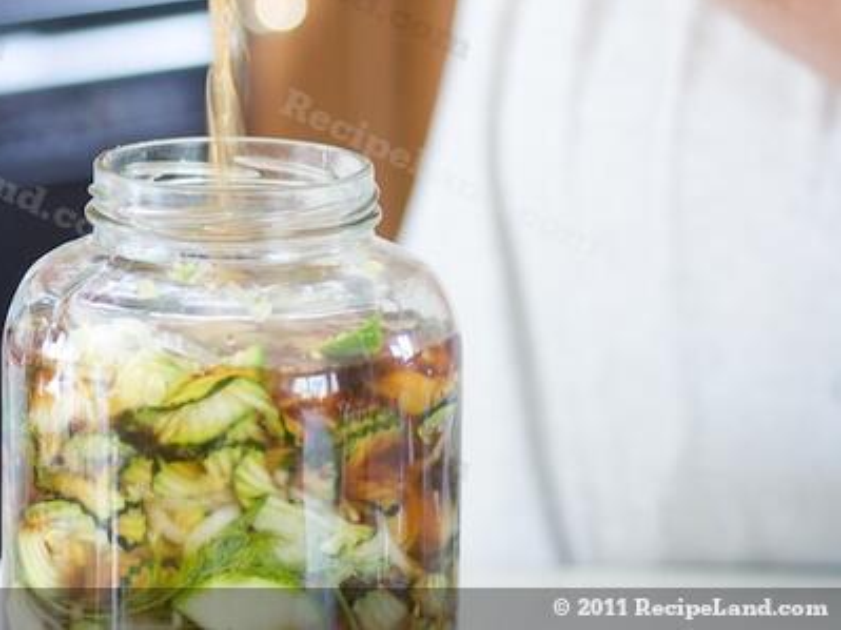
Query: what depth is the sliced zucchini at 218,414 at
(in inches) Digits only.
Result: 41
Query: Estimate the real-world distance between the sliced zucchini at 218,414 and the glass jar ridge at 235,194. (in inches) Digits only.
Result: 4
Query: Estimate, in the real 3D scene, the distance from the spot at pixel 412,380 to the spot at pixel 302,504. (in inches) Digits only.
Result: 3
Query: How far back from the lens is the spot at pixel 412,380, in inches? Digits only.
Result: 43
